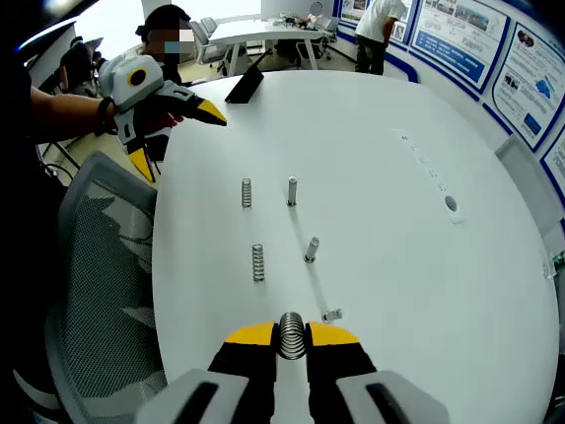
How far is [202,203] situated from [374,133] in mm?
420

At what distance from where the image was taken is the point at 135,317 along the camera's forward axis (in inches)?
9.13

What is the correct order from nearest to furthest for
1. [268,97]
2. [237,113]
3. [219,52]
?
1. [237,113]
2. [268,97]
3. [219,52]

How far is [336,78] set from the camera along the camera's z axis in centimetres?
64.4

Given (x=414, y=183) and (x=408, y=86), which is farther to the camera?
(x=408, y=86)

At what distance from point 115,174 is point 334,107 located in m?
0.541

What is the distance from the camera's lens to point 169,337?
0.221 metres

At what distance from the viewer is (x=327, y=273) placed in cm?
27.6

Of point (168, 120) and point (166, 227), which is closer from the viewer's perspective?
point (168, 120)

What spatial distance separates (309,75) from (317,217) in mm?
614

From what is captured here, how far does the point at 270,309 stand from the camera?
0.822 feet

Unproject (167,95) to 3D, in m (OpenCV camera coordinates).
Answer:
(-0.158, -0.161, 0.218)

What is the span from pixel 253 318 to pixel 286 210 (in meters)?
0.172

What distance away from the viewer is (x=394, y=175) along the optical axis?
1.245 ft

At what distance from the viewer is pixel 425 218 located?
32.5 centimetres

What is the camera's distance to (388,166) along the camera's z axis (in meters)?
0.392

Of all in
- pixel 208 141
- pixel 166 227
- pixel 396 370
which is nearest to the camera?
pixel 396 370

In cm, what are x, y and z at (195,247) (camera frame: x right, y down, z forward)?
(-13.4, 5.2, 29.6)

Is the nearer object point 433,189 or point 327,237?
point 327,237

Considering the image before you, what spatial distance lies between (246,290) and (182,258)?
11.1 centimetres

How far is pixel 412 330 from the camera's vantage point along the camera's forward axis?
0.223 meters

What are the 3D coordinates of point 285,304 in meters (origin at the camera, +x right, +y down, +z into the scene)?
(0.003, 0.121, 0.254)

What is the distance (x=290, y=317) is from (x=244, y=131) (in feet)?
1.380
